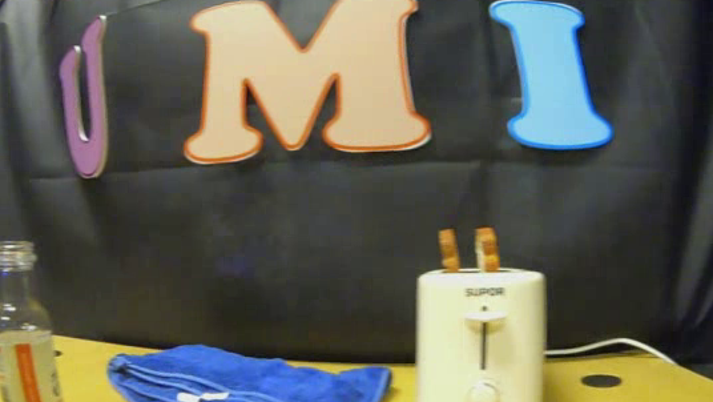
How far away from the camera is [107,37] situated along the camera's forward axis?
726mm

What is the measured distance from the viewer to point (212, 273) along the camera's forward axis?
68.9cm

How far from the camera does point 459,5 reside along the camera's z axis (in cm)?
69.5

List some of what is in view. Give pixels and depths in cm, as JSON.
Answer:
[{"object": "folded blue towel", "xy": [245, 392], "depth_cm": 44.1}]

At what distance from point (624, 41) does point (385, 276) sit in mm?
664

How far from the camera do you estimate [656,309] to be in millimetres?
574

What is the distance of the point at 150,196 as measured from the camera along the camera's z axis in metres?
0.693

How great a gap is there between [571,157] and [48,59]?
1032 mm

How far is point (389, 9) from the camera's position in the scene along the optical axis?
0.700m

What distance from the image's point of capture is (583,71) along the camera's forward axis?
2.135ft

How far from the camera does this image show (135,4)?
73.3 cm

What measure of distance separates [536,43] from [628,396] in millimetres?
651

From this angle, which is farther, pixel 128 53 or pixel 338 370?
pixel 128 53

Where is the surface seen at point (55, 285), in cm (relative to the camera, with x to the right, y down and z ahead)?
(-60.8, 16.7, 69.4)

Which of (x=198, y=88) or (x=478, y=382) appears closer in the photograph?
(x=478, y=382)

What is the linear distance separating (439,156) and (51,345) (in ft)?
1.951

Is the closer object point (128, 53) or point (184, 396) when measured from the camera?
point (184, 396)

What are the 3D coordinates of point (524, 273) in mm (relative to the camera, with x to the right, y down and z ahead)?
(169, 79, 401)
